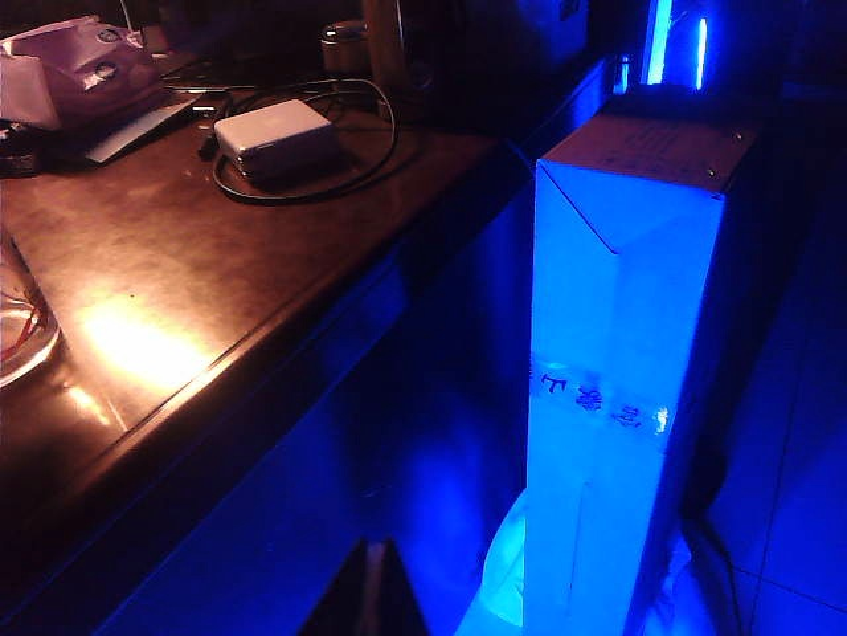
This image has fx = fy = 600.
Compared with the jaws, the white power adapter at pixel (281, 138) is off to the left.
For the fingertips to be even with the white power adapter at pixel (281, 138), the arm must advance 40 centimetres.
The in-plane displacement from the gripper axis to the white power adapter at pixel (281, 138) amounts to 11 centimetres to the left and 4 centimetres down.
